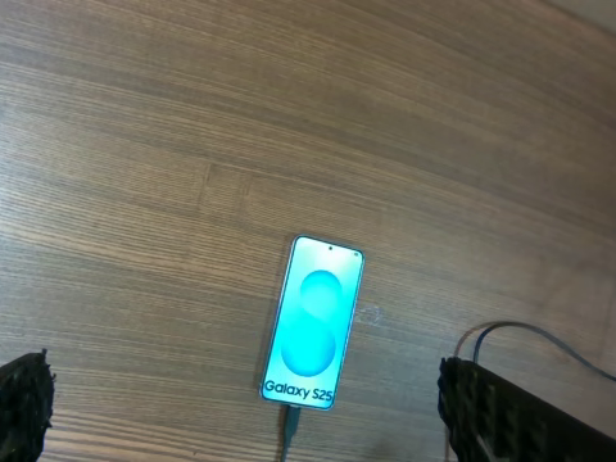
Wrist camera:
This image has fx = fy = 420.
Prompt: Give me the width of the phone at <325, 265>, please.
Response: approximately 0.069 m

Prompt: What's the span of the phone at <325, 265> along its longest direction?
Response: approximately 0.146 m

